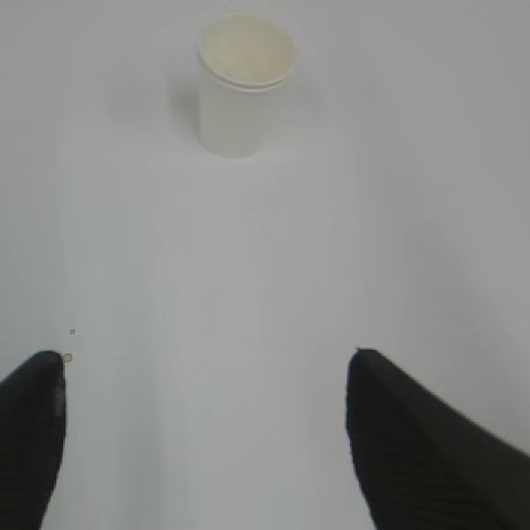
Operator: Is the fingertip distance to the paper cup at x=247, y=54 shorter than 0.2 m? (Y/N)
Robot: N
